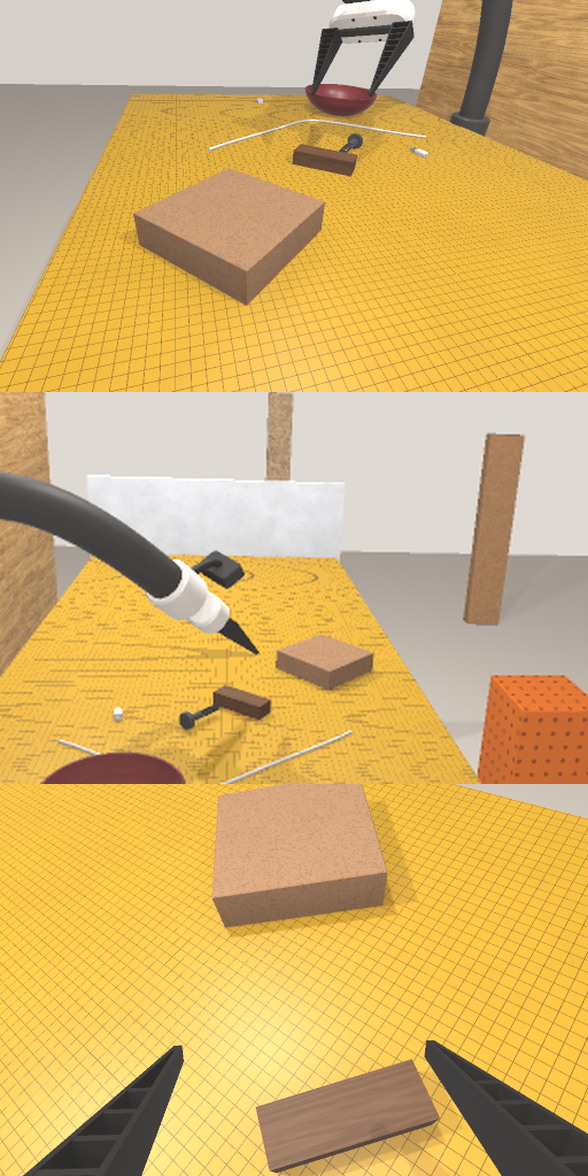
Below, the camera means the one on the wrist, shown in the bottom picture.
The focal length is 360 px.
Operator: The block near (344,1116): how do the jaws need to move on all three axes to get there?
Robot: 0.029 meters right, 0.072 meters down, 0.054 meters forward
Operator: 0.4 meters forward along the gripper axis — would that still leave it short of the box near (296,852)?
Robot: No
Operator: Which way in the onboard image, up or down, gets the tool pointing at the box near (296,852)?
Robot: Up
